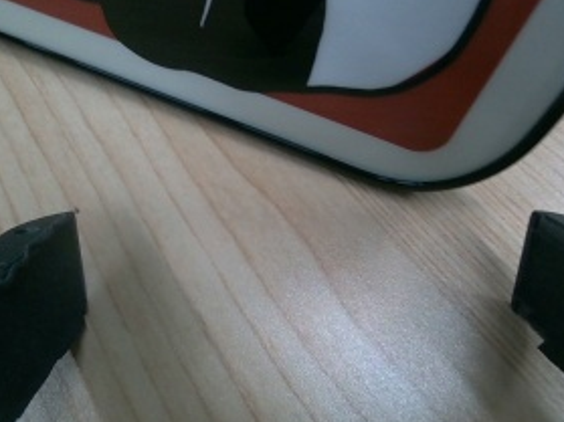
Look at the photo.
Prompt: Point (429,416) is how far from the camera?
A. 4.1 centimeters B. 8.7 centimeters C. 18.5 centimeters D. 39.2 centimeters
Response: B. 8.7 centimeters

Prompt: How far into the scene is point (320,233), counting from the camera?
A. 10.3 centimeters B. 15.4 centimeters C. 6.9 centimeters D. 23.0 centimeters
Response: A. 10.3 centimeters

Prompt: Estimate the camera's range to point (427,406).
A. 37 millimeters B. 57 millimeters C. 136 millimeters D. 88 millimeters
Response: D. 88 millimeters

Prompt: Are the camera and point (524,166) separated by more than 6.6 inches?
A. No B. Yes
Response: A. No

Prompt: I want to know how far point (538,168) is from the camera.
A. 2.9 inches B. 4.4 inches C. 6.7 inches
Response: B. 4.4 inches

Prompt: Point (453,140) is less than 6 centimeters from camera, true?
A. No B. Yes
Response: A. No

